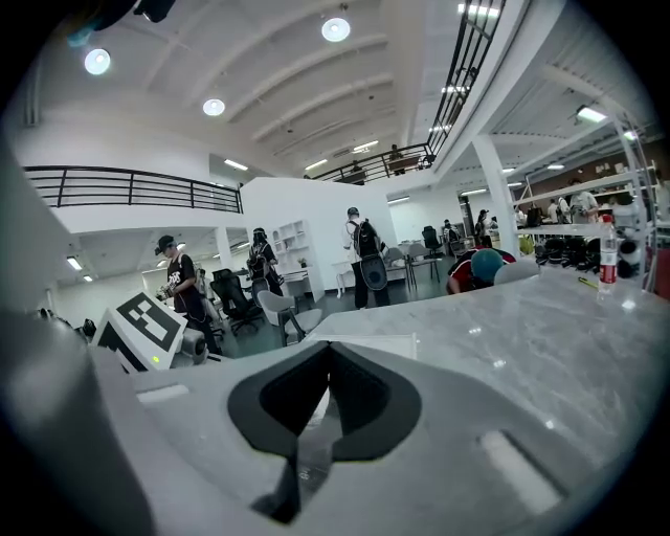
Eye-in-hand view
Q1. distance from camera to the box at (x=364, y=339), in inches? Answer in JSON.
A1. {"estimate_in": 12.3}

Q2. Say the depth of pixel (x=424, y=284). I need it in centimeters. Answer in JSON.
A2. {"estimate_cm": 277.4}

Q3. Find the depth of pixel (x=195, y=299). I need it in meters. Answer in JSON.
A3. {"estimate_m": 1.431}

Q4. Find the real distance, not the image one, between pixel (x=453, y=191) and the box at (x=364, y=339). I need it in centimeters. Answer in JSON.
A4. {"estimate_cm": 650.3}

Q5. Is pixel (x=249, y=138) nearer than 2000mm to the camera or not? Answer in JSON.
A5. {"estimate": false}

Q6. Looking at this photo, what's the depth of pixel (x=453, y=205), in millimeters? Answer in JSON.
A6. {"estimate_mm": 4560}

